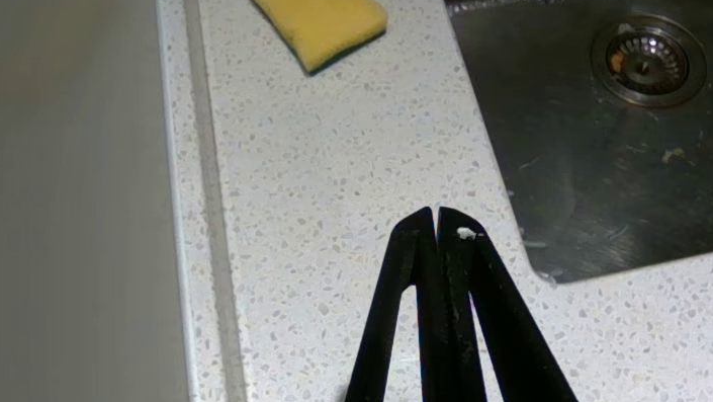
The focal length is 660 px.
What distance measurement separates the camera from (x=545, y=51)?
2.293ft

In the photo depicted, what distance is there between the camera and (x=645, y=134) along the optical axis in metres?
0.644

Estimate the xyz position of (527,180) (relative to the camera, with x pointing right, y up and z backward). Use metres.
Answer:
(0.162, 0.018, -0.625)

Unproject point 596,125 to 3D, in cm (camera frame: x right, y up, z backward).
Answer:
(23.7, 7.4, -65.2)

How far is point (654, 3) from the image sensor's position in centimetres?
72.3

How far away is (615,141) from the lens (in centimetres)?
64.2

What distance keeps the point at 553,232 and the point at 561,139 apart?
0.105 m

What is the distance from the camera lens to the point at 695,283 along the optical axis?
13.15 inches

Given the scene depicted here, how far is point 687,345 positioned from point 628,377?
3.6 centimetres

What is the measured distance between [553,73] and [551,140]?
8.3 cm

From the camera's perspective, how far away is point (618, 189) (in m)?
0.614

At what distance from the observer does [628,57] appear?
69.2 cm

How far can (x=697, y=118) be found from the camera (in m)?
0.648

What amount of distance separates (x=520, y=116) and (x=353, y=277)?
372mm

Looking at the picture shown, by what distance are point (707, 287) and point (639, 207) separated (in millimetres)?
284

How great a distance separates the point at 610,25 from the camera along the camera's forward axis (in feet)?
2.335

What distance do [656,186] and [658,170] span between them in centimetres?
1.9

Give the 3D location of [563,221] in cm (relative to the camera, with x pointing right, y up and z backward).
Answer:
(19.0, -1.9, -60.0)
